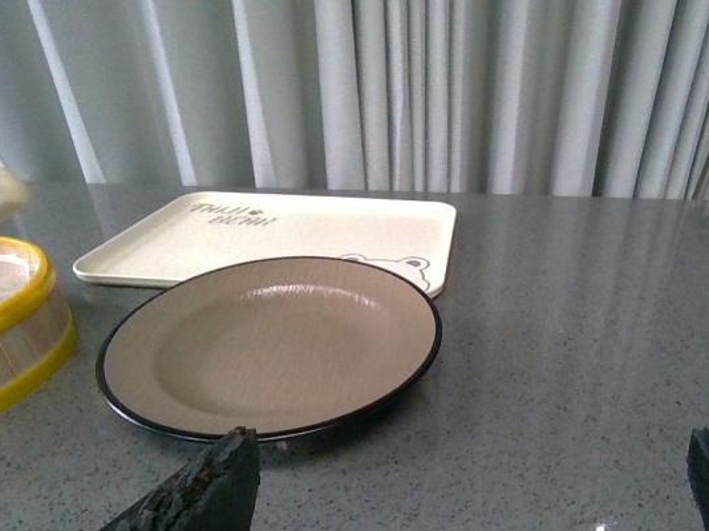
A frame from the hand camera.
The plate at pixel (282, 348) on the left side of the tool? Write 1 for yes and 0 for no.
1
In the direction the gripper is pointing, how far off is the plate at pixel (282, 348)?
10.1 in
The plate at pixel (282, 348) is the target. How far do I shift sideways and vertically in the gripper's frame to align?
4.4 in to the left, 5.6 in down
